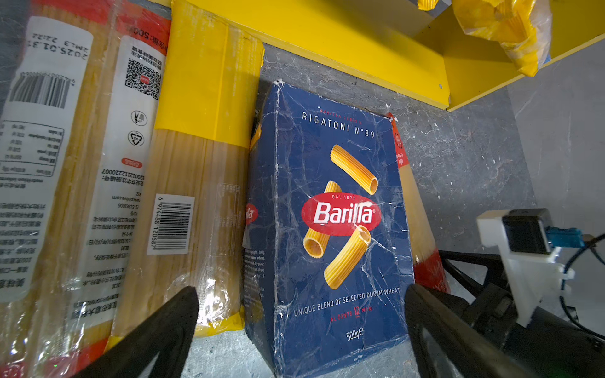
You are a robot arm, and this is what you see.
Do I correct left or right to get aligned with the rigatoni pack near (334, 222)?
Confirmed: right.
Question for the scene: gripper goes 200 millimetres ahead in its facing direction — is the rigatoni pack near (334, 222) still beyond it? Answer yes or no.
No.
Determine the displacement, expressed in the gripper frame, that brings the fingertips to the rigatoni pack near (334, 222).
Shift 29 millimetres right, 21 millimetres down and 83 millimetres forward.
